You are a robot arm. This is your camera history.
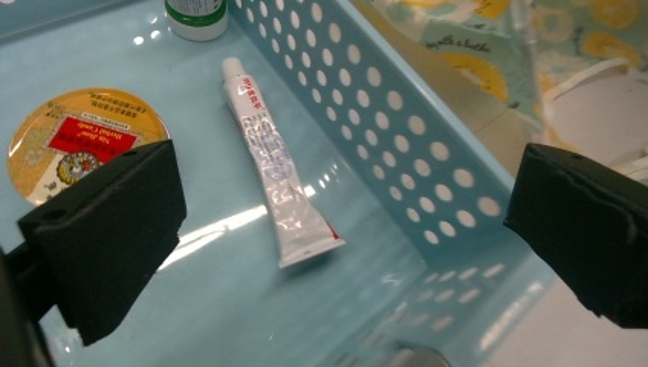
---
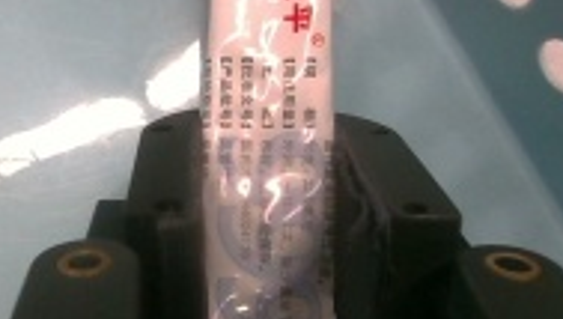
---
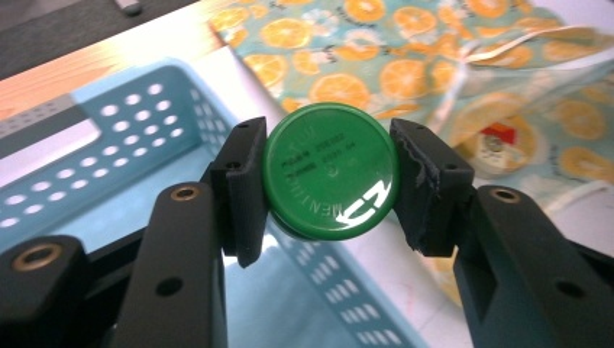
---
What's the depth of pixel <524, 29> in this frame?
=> about 373 mm
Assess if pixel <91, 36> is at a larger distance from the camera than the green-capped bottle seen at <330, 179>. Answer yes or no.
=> yes
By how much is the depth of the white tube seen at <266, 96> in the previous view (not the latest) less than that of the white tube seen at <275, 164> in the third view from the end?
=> 89 mm
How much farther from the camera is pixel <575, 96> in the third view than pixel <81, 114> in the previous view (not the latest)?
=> 221 mm
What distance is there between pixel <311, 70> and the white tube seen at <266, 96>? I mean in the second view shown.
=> about 7 mm
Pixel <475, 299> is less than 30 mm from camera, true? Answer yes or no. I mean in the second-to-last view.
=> no
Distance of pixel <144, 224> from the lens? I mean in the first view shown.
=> about 71 mm
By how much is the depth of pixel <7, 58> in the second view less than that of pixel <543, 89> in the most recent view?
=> 86 mm
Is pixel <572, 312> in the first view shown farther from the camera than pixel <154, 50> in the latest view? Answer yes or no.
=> no
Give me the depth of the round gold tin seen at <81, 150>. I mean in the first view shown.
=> about 162 mm
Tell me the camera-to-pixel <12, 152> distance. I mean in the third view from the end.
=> about 156 mm
